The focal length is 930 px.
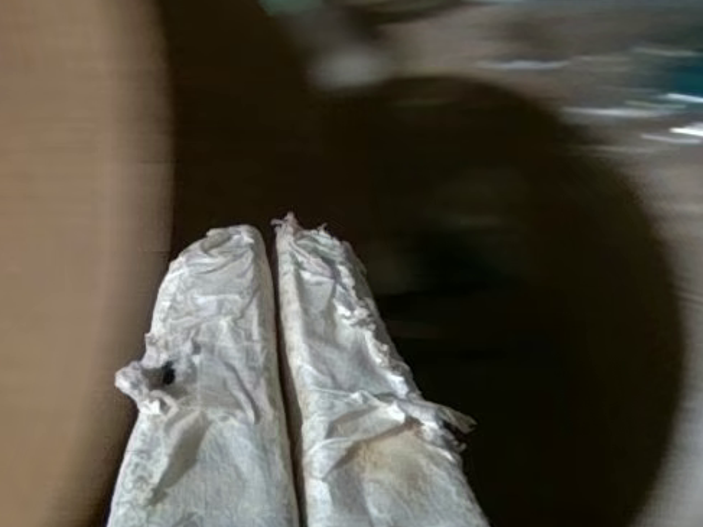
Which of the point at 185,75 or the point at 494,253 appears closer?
the point at 185,75

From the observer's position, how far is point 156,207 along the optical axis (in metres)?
0.277

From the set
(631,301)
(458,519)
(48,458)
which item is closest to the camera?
(458,519)

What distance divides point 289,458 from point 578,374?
772 millimetres

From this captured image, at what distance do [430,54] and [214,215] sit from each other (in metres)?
0.620

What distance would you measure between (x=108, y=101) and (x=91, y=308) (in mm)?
66

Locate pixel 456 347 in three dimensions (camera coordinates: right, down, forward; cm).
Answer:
(9.0, 7.8, 87.1)

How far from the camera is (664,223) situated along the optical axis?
2.635ft

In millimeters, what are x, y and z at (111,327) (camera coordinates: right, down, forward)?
(-74, 20, 276)

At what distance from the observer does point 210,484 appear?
81 millimetres

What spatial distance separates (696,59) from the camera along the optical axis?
0.729m

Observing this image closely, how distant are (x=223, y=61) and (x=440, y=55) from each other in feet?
1.921

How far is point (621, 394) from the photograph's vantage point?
0.815 meters

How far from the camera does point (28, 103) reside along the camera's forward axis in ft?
1.001

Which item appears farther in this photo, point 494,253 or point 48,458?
point 494,253

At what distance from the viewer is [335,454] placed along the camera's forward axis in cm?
8.5

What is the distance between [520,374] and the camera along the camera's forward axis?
2.777 feet

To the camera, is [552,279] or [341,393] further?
[552,279]

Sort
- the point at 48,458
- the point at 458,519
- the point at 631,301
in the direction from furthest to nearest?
the point at 631,301 → the point at 48,458 → the point at 458,519

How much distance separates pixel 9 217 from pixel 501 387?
0.616m

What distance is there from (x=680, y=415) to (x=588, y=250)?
0.497 feet

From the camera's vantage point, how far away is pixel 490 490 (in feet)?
2.801

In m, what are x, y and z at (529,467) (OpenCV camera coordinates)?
(0.149, 0.180, 0.842)
